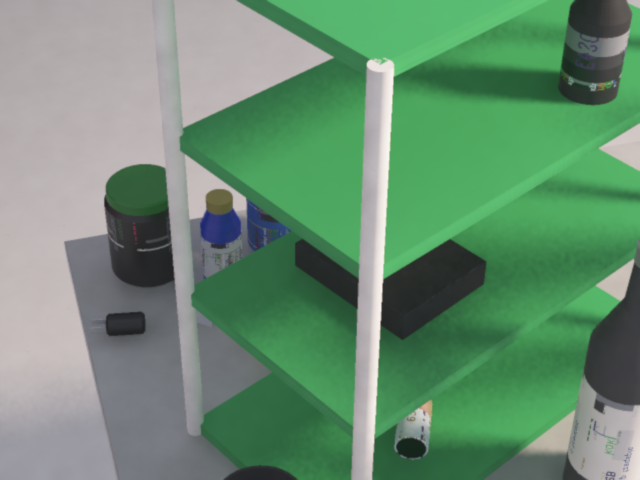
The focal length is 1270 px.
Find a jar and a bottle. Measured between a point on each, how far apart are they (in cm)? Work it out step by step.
Jar: pixel (139, 225), depth ≈ 139.8 cm
Bottle: pixel (220, 232), depth ≈ 140.4 cm
Offset in the image plane ≈ 8.9 cm
Depth offset = 140.4 - 139.8 = 0.6 cm
Distance = √(offset in the image plane² + depth offset²) = √(8.9² + 0.6²) = 8.9 cm
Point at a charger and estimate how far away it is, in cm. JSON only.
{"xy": [121, 324], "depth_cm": 138.7}
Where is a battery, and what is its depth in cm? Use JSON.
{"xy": [414, 433], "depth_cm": 123.1}
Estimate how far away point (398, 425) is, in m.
1.250
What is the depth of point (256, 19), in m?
3.469
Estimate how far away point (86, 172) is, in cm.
291.8
